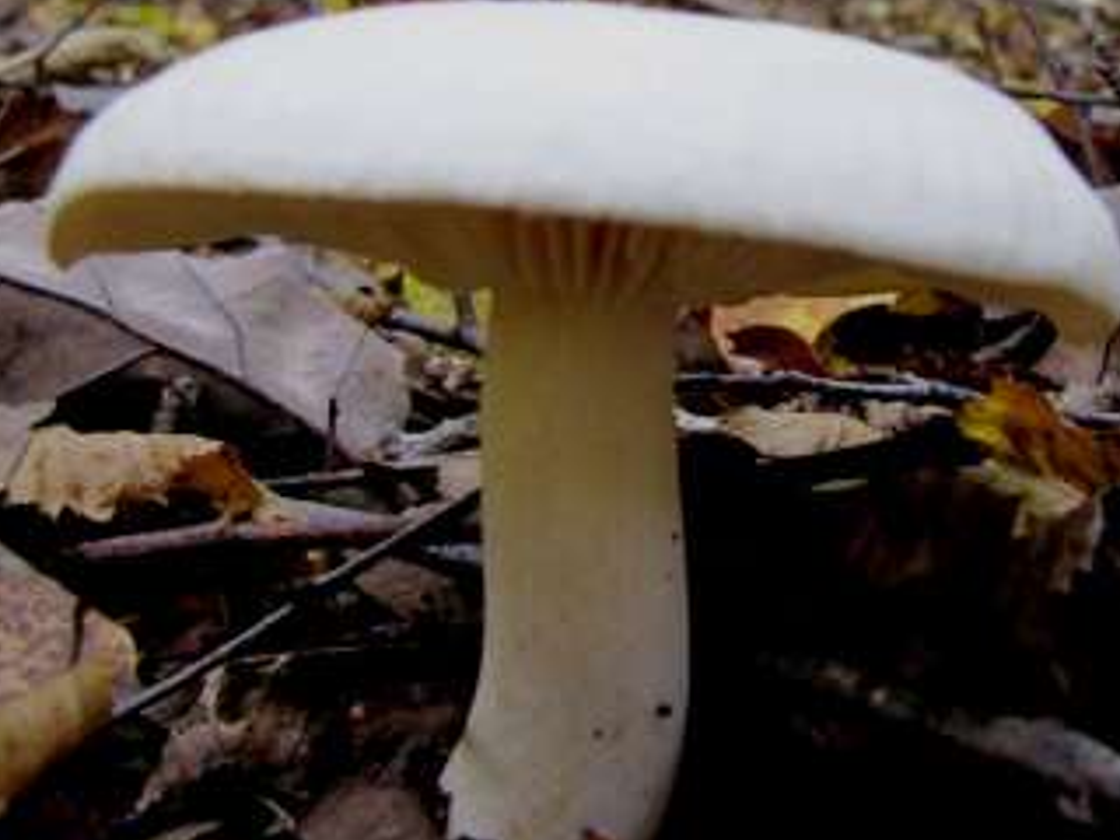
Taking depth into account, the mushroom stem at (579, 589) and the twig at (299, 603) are 1.3 inches apart.
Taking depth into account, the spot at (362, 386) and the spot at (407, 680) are 2.6 inches apart.
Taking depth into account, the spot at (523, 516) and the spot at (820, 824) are 1.4 inches apart.
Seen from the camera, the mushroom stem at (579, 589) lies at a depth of 7.4 inches.
